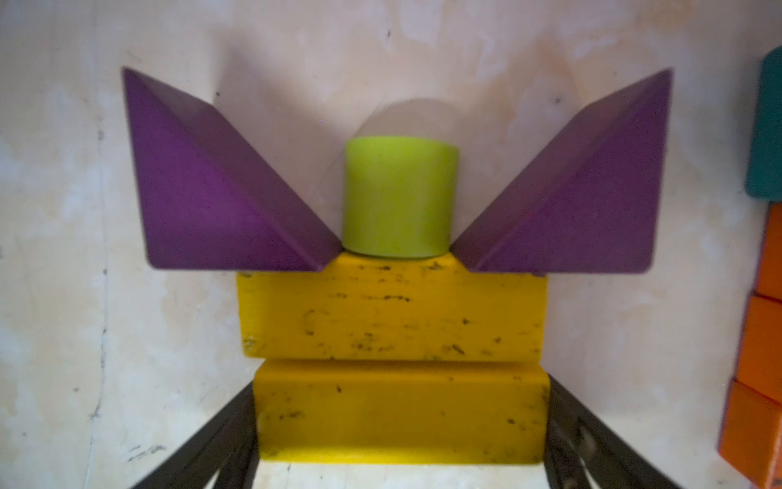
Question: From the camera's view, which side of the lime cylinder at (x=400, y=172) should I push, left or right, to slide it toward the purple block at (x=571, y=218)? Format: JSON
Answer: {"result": "left"}

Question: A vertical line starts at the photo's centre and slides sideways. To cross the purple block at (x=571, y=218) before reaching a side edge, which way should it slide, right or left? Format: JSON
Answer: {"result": "right"}

